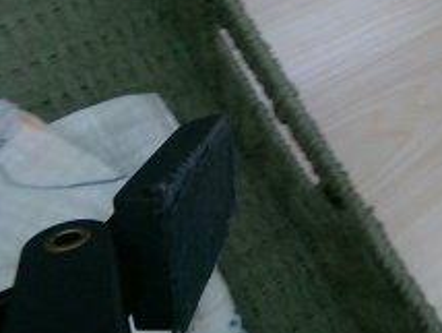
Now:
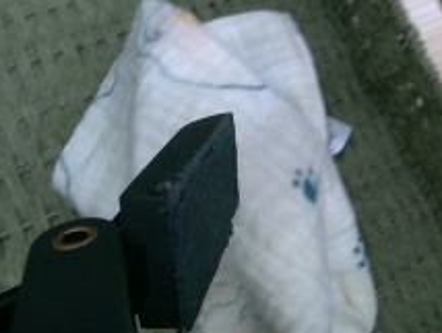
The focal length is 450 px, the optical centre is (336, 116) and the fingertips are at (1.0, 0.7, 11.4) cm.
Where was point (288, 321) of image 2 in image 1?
out of view
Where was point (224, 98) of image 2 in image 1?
[75, 197]
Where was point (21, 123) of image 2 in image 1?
out of view
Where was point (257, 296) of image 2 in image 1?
out of view
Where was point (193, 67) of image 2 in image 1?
[40, 170]
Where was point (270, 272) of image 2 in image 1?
out of view
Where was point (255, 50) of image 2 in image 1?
[119, 136]
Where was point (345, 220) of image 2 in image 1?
[218, 296]
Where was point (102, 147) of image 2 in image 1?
out of view
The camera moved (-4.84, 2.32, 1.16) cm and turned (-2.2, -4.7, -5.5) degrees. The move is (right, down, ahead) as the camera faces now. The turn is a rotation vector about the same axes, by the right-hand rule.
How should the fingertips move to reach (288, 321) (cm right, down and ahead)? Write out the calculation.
Match in image 1: out of view, so can't triangulate
Depth by eye ≈ 14.6 cm
Right of the camera = (x − centre x) × depth ÷ focal length = (288 − 336) × 14.6 ÷ 450 = -1.6 cm
Down from the camera = (y − centre y) × depth ÷ focal length = (321 − 116) × 14.6 ÷ 450 = 6.7 cm
From the fingertips = (right, down, depth) − fingertips = (-1.6, 6.7, 14.6) − (1.0, 0.7, 11.4) = (-2.6, 6.0, 3.2) cm
Between the fingers? no
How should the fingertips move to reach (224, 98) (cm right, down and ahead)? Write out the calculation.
Match in image 1: (75, 197)
Lens distortion: small
Corrected for the turn = (75, 197) rotated by (2.2, 4.7, 5.5) degrees = (118, 154)
Parallax in x = 118 − 224 = -106 px
Pixels from centre = 118 − 336 = -218 px
Depth = (focal length × move right − pixels from centre × move ahead) ÷ parallax = (450 × (-4.84) − (-218) × 1.16) ÷ (-106) = (-2178 − (-252.88)) ÷ (-106) = -1925.12 ÷ (-106) = 18.2 cm
Right of the camera = (x − centre x) × depth ÷ focal length = (224 − 336) × 18.2 ÷ 450 = -4.5 cm
Down from the camera = (y − centre y) × depth ÷ focal length = (98 − 116) × 18.2 ÷ 450 = -0.7 cm
From the fingertips = (right, down, depth) − fingertips = (-4.5, -0.7, 18.2) − (1.0, 0.7, 11.4) = (-5.5, -1.4, 6.8) cm
Between the fingers? no
